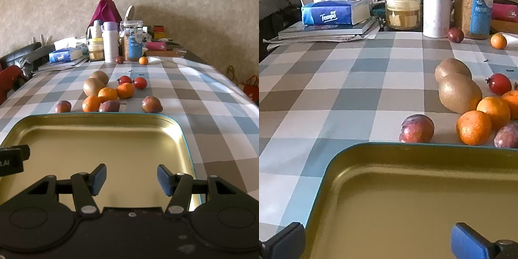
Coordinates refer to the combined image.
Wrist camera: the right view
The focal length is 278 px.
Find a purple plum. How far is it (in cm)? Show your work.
Position in the image: (417, 129)
Endpoints: (401, 128), (434, 128)
Apparent span = 434 − 401 = 33 px
True span ≈ 3.7 cm
Depth = focal length × true span / apparent span = 278 × 3.7 / 33 = 31.2 cm
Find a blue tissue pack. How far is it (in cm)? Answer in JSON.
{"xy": [336, 13], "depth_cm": 64.0}
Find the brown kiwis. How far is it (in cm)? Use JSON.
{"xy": [459, 93], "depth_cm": 33.1}
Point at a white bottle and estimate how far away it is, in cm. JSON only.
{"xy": [435, 0], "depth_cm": 54.6}
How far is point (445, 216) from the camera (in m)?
0.235
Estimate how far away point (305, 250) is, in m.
0.201
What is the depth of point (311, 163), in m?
0.299
